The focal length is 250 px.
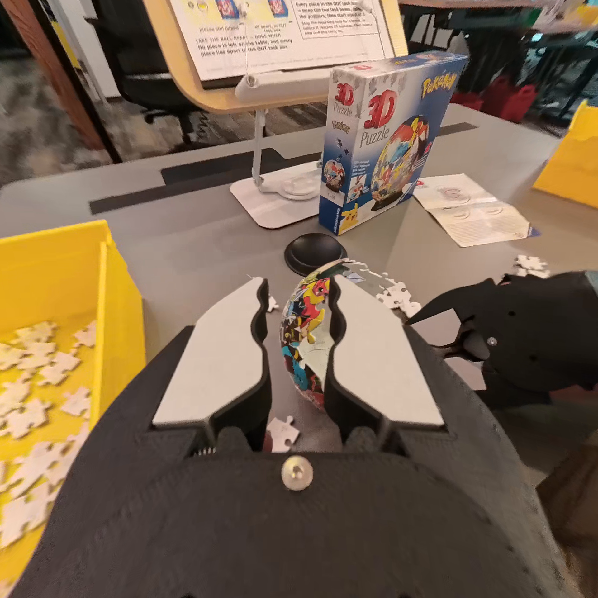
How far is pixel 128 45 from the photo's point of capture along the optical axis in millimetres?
1406

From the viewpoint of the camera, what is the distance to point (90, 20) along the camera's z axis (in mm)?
1195

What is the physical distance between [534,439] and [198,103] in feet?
1.576

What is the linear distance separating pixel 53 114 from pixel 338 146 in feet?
12.750

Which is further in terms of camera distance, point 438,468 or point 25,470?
point 25,470

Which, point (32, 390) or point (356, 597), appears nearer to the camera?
point (356, 597)

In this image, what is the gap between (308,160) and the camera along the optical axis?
55.9 cm

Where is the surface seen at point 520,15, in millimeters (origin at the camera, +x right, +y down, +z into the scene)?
(1734, -2219, 1965)

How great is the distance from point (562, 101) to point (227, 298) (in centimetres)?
511.9

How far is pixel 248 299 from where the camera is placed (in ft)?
0.349

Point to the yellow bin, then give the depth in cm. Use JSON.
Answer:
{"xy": [39, 372], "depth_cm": 25.0}

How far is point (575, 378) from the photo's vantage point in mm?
150

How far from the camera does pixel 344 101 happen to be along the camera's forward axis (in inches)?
10.76

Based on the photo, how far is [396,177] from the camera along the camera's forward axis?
39.6 cm

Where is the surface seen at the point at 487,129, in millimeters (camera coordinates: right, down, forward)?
(522, -470, 694)

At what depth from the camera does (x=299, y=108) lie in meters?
2.873

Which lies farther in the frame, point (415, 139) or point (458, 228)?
point (458, 228)

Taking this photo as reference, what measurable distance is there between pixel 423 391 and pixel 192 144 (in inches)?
84.70
